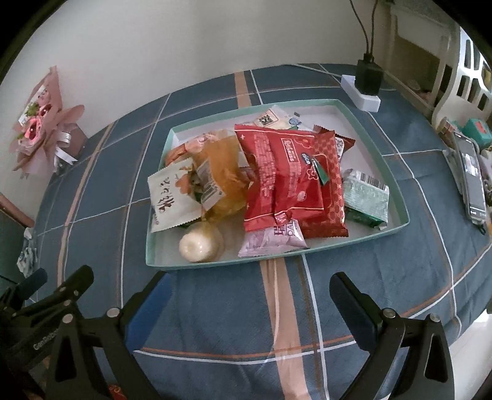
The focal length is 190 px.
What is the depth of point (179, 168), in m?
0.213
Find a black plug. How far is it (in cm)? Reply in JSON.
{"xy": [364, 89], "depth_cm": 24.2}
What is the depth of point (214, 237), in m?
0.182
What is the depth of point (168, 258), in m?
0.206
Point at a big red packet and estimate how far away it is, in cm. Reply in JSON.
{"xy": [283, 175], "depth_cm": 13.6}
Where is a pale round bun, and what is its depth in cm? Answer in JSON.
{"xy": [201, 245], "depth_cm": 16.8}
